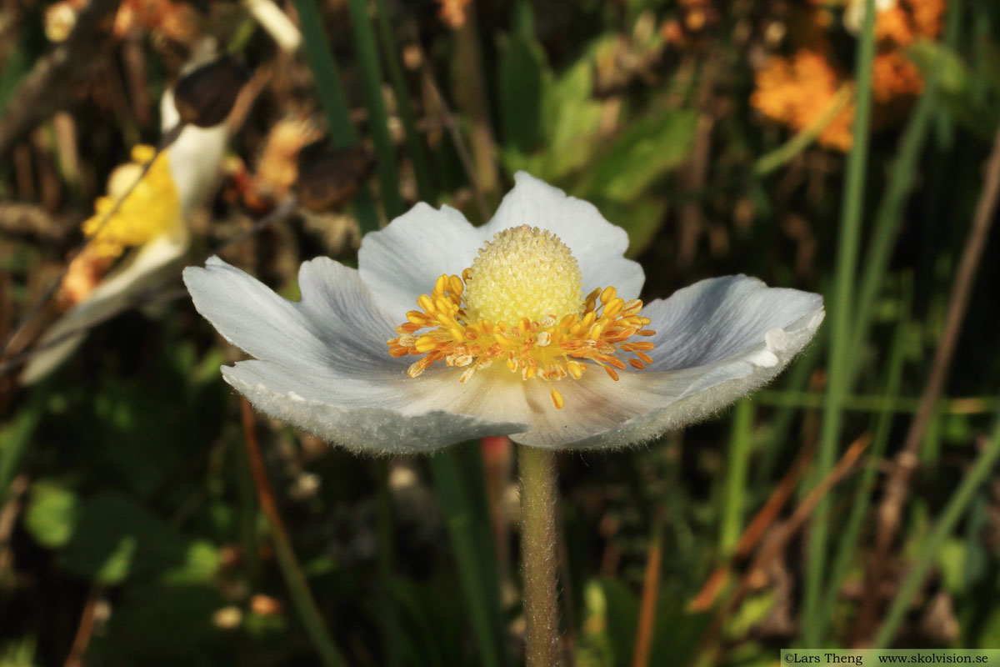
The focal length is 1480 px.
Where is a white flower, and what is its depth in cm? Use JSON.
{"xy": [484, 352], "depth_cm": 12.8}
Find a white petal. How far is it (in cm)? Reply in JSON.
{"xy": [334, 362], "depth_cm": 12.7}
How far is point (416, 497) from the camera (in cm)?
20.2
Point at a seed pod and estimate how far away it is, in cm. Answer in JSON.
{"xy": [330, 175], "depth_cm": 14.0}
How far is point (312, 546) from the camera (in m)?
0.191
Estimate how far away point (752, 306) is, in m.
0.126
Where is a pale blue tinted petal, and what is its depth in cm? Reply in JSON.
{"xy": [685, 366], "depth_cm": 13.0}
